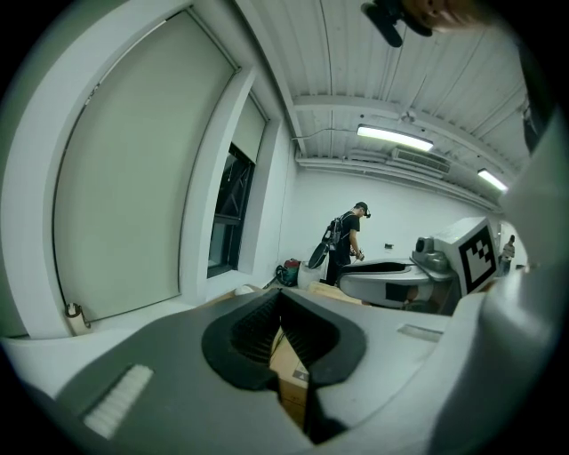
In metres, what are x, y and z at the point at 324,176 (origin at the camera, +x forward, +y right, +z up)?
(2.939, 0.968, 1.136)

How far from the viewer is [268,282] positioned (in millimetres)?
2282

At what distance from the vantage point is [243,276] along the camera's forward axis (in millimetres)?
1575

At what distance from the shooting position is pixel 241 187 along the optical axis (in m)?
1.686

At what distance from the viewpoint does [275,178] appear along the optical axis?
183.4 centimetres

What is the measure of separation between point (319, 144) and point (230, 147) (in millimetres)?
2043

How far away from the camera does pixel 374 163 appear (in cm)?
220.5

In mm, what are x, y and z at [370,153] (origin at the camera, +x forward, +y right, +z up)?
(2222, 1772, 1450)

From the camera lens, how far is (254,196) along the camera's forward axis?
166.4 cm

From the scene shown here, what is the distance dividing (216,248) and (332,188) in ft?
8.637

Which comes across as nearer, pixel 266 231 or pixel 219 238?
pixel 219 238

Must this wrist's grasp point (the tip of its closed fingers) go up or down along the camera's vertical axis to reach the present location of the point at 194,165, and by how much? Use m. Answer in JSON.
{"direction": "up", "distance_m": 0.491}

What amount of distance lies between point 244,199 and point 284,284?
1859mm

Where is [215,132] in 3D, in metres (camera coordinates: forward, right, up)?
(0.816, -0.498, 0.687)

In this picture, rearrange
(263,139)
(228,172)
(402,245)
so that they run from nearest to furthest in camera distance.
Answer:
1. (228,172)
2. (263,139)
3. (402,245)

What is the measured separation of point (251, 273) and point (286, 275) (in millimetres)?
1223

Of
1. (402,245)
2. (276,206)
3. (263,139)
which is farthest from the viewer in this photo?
(402,245)

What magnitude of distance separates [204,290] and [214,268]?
0.675 meters

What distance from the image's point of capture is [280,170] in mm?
1987

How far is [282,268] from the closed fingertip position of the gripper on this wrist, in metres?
2.807

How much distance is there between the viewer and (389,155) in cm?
210.8

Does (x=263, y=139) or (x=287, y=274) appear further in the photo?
(x=287, y=274)

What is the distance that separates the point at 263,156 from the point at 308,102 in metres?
0.983

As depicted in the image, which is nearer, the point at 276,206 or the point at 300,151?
the point at 276,206

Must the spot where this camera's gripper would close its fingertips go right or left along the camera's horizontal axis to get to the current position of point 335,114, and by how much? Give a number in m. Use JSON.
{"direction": "right", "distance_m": 0.809}

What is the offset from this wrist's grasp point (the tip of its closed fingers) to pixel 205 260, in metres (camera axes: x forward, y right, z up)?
(0.759, -0.561, -0.206)

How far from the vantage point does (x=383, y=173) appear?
2479mm
